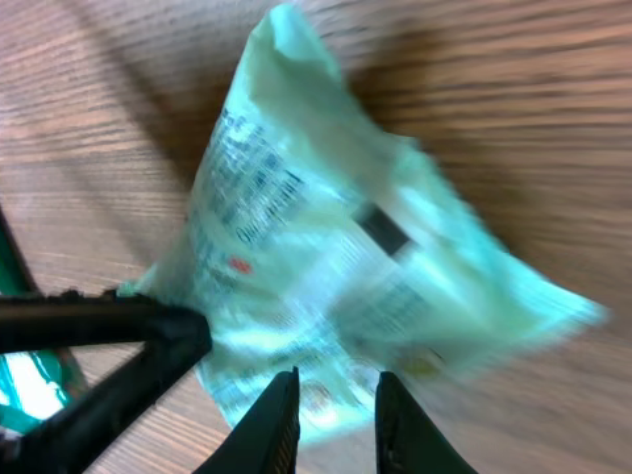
distance from camera to the spot at pixel <303, 227>? A rough figure will do. Close to 9 centimetres.
quick check: the spot at pixel <175, 232> or the spot at pixel <479, 45> closer to cam? The spot at pixel <479, 45>, it seems.
Estimate the real-world distance between the spot at pixel <462, 275> and the spot at pixel <303, 227>. A rough figure will do. About 3 centimetres.
